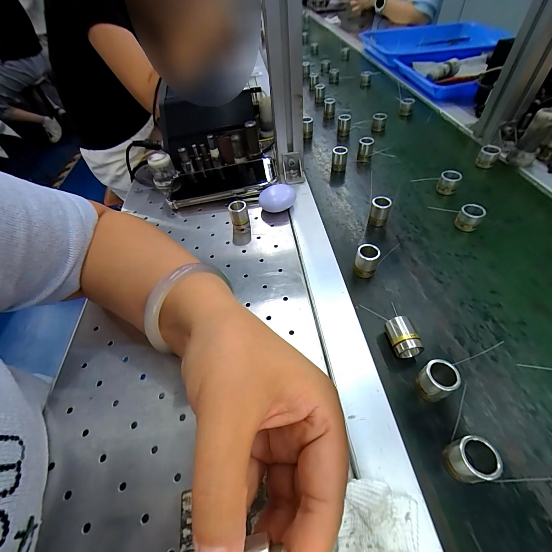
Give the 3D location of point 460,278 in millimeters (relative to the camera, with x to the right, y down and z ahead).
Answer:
(197, 3, 294)

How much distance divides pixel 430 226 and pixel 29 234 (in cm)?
40.0

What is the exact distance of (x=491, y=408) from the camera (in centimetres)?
21.4

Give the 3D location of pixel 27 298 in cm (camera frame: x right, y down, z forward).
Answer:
(-19.2, 1.7, 21.2)

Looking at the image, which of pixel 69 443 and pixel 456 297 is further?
pixel 456 297

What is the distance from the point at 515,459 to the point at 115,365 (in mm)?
325

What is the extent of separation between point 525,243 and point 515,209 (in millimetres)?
63

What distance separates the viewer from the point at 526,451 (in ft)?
0.638

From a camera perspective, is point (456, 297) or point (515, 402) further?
point (456, 297)

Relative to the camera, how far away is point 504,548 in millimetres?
164

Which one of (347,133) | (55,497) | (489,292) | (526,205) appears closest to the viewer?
(55,497)

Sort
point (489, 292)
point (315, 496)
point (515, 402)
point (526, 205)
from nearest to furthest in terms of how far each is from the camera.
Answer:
point (315, 496)
point (515, 402)
point (489, 292)
point (526, 205)

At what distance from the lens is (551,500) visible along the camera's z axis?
17.7cm

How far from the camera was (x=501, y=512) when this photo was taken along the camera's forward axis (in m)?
0.175

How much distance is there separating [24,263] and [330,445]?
0.741ft

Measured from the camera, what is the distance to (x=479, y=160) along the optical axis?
40.9cm

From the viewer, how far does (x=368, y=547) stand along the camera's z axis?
161mm

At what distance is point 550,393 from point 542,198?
27.8 centimetres

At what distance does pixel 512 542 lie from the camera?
0.166m

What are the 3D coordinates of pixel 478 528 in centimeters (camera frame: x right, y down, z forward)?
(12.6, 15.7, 17.1)

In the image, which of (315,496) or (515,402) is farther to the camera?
(515,402)

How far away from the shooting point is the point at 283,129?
1.250 ft

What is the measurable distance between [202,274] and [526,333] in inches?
11.43
